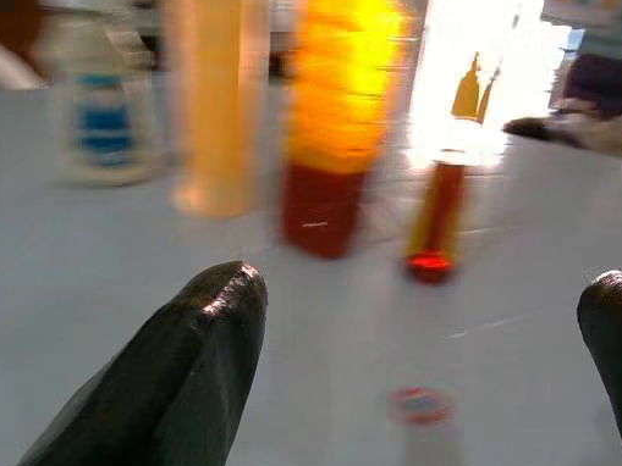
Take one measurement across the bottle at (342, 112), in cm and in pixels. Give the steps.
Real size ≈ 5.9 cm
Endpoints: (294, 103), (386, 122)
Size in the image = √((386 - 294)² + (122 - 103)²) = 94 px
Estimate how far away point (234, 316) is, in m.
0.08
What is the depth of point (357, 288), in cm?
31.4
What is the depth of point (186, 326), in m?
0.07
